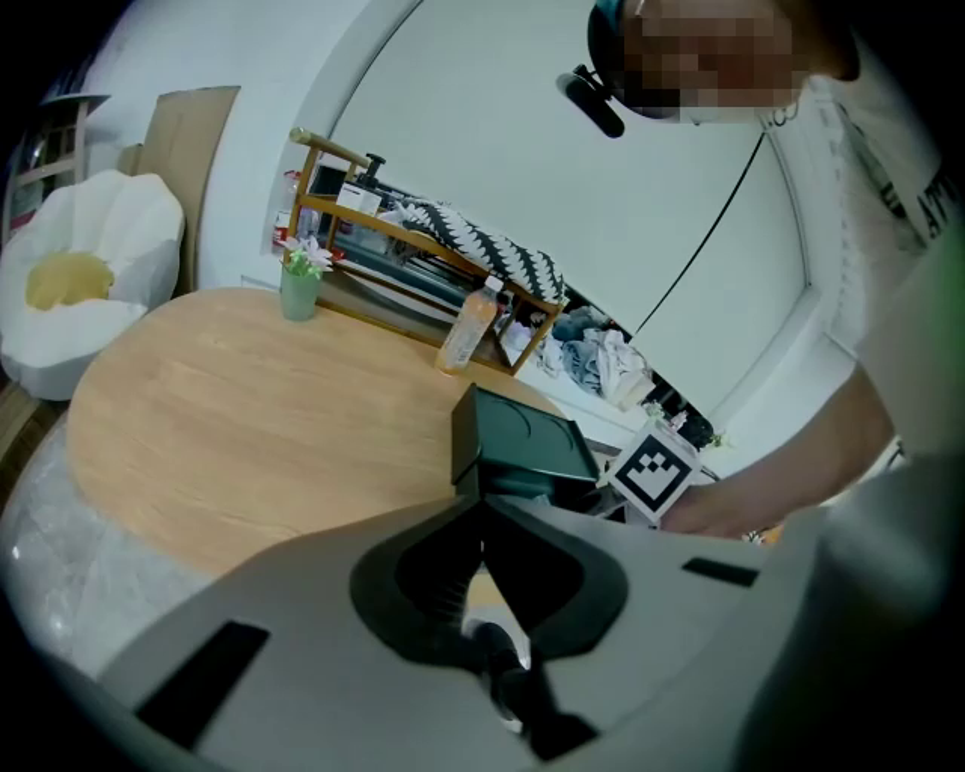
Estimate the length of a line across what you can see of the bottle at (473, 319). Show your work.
Real size ≈ 22.2 cm
Edge pixels: (446, 373), (496, 277)
Size in pixels = sqrt((496 - 446)^2 + (373 - 277)^2) = 108 px
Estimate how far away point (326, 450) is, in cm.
24.3
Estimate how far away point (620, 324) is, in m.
1.153
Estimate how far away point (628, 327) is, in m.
1.164
